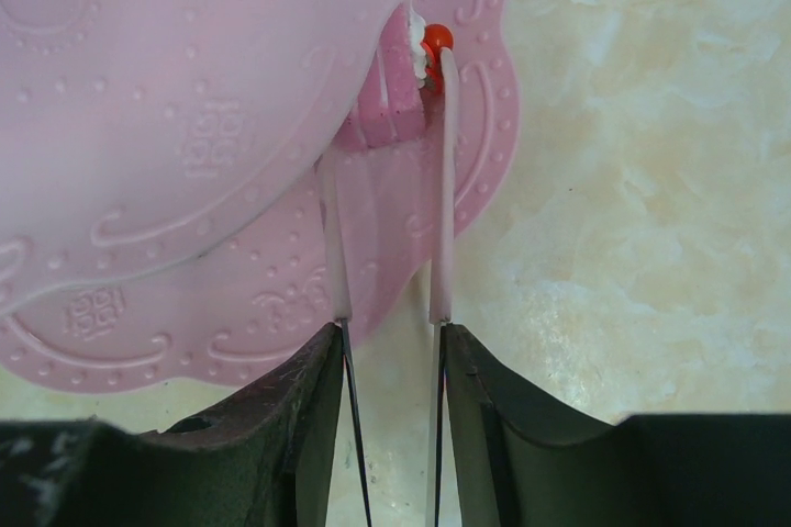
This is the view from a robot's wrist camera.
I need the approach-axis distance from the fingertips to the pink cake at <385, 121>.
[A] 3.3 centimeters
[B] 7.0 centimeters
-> B
